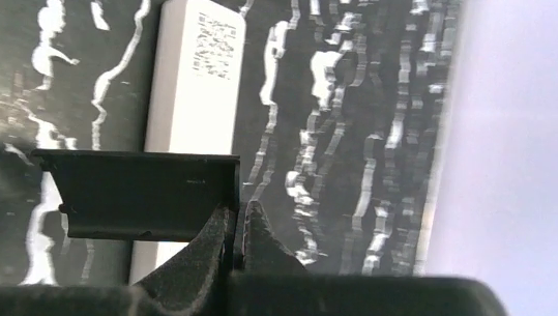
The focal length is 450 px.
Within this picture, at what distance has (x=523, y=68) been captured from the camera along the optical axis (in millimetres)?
532

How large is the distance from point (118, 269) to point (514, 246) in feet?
1.456

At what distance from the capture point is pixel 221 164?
0.135 m

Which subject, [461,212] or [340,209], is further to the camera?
[461,212]

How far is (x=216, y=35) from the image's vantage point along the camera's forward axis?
0.662ft

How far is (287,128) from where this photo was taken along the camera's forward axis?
283mm

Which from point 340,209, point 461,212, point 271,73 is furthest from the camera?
point 461,212

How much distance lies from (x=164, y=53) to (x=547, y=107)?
1.534 feet

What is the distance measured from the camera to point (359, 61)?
345 mm

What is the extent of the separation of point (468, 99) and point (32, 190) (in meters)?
0.523

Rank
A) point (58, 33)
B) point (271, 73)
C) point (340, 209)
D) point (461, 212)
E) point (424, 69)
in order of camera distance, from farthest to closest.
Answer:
1. point (461, 212)
2. point (424, 69)
3. point (340, 209)
4. point (271, 73)
5. point (58, 33)

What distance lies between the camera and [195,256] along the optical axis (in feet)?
0.309

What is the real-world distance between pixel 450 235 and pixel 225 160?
46.9 centimetres

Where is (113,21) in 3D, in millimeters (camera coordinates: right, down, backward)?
(-69, -57, -184)

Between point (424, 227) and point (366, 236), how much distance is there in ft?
0.441

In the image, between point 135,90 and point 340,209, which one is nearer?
point 135,90

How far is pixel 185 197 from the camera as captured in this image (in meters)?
0.145

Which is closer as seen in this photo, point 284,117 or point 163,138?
point 163,138

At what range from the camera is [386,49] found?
378 millimetres

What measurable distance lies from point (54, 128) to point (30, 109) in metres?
0.011

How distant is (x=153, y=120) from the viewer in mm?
197

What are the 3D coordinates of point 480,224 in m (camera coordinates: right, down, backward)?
(0.230, 0.076, -0.520)

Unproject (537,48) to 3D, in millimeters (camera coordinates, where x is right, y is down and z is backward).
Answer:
(300, -127, -529)
